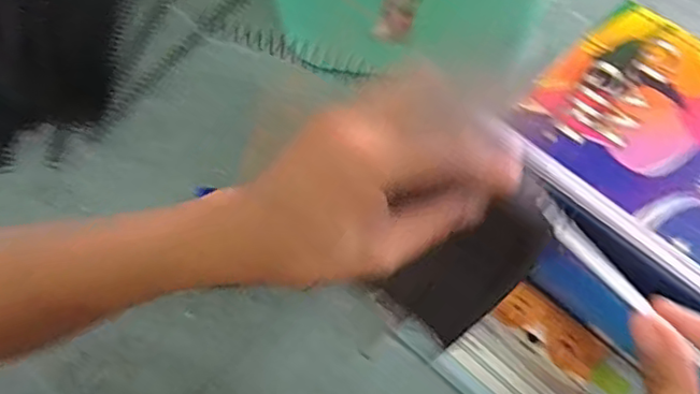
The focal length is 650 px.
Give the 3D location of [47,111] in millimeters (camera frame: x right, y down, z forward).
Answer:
(-257, -74, 546)

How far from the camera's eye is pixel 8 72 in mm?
546

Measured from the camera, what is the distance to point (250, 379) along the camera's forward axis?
45.4 cm

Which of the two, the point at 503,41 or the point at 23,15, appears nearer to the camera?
the point at 503,41

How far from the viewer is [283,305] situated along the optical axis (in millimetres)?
472

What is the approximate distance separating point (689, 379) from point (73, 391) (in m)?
0.38

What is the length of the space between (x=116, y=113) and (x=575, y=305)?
40.6 centimetres

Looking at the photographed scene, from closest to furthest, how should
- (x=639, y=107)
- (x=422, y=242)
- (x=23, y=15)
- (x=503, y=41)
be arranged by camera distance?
(x=422, y=242) < (x=639, y=107) < (x=503, y=41) < (x=23, y=15)

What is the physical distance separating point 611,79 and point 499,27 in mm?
93

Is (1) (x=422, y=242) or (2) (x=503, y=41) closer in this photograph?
(1) (x=422, y=242)

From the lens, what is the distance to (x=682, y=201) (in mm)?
393

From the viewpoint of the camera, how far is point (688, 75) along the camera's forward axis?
42.8 cm

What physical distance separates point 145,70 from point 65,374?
0.26 meters

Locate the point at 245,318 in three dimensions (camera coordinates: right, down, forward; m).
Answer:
(-0.074, 0.085, 0.467)

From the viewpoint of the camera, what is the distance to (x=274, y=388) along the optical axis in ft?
1.48

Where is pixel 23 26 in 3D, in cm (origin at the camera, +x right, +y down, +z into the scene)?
(-29.2, -15.3, 56.7)

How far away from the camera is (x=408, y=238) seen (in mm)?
273

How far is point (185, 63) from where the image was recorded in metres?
0.57

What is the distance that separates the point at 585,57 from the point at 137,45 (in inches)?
14.89

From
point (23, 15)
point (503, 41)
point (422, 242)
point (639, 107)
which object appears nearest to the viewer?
point (422, 242)

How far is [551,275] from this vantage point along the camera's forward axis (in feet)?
1.09

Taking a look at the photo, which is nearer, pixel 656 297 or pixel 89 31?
pixel 656 297

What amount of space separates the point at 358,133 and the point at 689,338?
0.518 ft
